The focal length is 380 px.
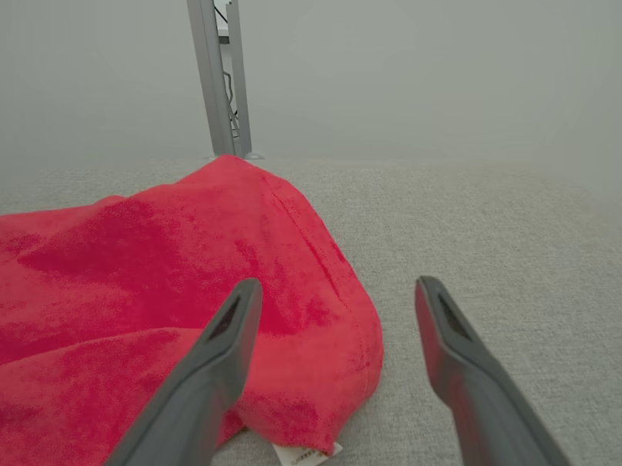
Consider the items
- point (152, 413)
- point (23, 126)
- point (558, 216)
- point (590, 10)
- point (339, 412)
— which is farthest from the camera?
point (23, 126)

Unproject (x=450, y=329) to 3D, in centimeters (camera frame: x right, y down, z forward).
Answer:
(3.1, 2.2, 8.4)

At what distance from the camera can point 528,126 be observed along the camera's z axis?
68.0cm

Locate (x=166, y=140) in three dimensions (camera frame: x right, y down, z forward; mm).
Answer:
(-249, -158, 677)

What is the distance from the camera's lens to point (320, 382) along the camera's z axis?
144 millimetres

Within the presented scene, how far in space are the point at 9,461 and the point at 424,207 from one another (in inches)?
11.59

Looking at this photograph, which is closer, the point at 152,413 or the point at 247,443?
the point at 152,413

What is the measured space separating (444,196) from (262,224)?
19.2 centimetres

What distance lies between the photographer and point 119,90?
0.627m

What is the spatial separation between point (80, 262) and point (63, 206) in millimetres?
120

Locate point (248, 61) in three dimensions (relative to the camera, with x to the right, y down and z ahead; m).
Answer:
(-0.099, -0.268, 0.619)

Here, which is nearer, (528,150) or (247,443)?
(247,443)

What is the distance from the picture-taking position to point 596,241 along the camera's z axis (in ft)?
0.949

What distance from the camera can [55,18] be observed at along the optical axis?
0.567 m

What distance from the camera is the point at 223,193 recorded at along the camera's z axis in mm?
227

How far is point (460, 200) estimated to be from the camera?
33.3cm

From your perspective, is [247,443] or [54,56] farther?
[54,56]

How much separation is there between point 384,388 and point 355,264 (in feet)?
0.298

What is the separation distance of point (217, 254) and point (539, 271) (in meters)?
0.213

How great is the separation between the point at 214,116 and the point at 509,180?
0.480 metres

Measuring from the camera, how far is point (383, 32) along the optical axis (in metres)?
0.593

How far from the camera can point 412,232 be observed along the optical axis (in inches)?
11.19

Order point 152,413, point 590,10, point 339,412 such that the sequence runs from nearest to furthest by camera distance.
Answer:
point 152,413
point 339,412
point 590,10
